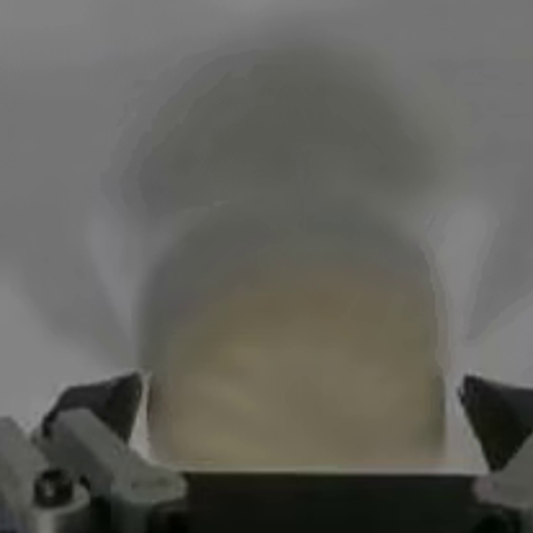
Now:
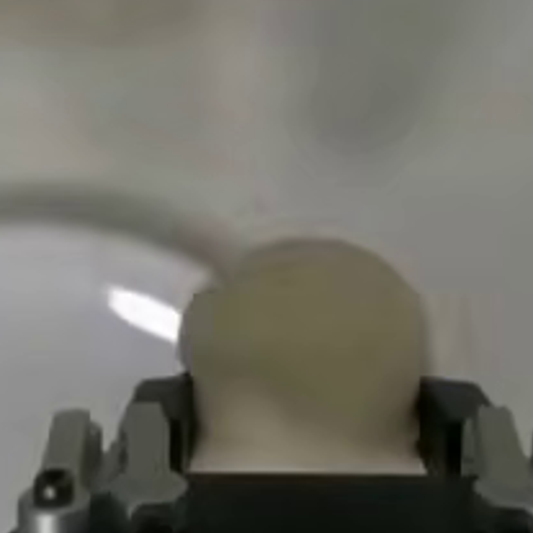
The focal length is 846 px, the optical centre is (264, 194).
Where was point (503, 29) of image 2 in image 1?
out of view
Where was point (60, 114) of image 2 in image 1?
out of view
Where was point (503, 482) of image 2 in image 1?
on the gripper
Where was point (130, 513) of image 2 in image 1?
on the gripper
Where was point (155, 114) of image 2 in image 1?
out of view
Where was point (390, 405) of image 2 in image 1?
moved
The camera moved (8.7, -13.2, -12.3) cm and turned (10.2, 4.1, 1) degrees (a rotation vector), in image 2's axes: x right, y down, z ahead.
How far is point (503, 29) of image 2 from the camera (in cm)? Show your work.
Match in image 1: out of view, so can't triangulate
Depth by eye ≈ 44.5 cm
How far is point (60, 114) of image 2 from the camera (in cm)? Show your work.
Match in image 1: out of view, so can't triangulate
Depth by eye ≈ 40.2 cm
